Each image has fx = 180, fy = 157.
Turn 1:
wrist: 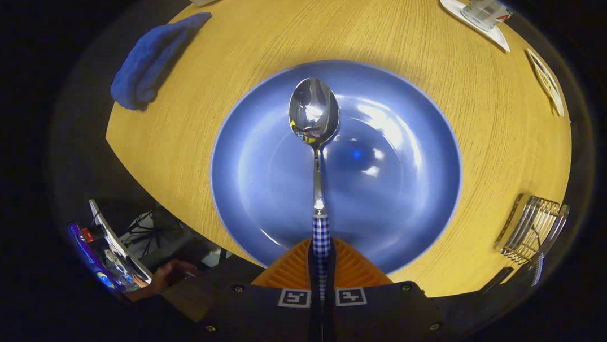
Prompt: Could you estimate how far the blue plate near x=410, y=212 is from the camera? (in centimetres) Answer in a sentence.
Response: The blue plate near x=410, y=212 is at a depth of 13.5 centimeters.

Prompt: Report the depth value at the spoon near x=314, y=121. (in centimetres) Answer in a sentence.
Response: Measured from the camera, the spoon near x=314, y=121 is 13.4 centimeters away.

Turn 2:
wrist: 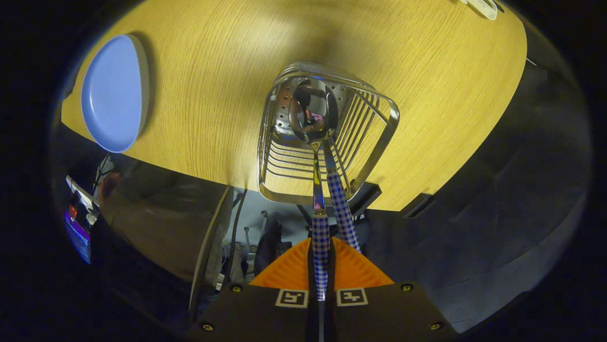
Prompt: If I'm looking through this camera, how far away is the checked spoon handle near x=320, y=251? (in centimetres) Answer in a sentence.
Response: The range from the camera to the checked spoon handle near x=320, y=251 is 11.4 centimeters.

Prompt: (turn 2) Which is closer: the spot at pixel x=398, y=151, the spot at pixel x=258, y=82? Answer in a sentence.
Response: From the camera's viewpoint, the closer of the spot at pixel x=398, y=151 and the spot at pixel x=258, y=82 is the spot at pixel x=258, y=82.

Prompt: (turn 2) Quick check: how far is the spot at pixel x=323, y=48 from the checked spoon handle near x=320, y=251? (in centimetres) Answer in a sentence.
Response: The 3D distance between the spot at pixel x=323, y=48 and the checked spoon handle near x=320, y=251 comes to 19.7 centimeters.

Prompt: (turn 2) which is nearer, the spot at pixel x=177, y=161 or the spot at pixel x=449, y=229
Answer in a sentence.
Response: In the depth comparison of the spot at pixel x=177, y=161 and the spot at pixel x=449, y=229, the closer one is the spot at pixel x=177, y=161.

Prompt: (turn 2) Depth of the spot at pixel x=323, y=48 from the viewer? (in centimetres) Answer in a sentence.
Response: The spot at pixel x=323, y=48 is at a depth of 13.8 centimeters.

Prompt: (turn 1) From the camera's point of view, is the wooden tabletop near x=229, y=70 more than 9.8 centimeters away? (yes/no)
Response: yes

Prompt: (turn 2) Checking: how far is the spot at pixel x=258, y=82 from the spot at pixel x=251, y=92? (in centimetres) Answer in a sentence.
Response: Taking depth into account, the spot at pixel x=258, y=82 and the spot at pixel x=251, y=92 are 1.4 centimeters apart.

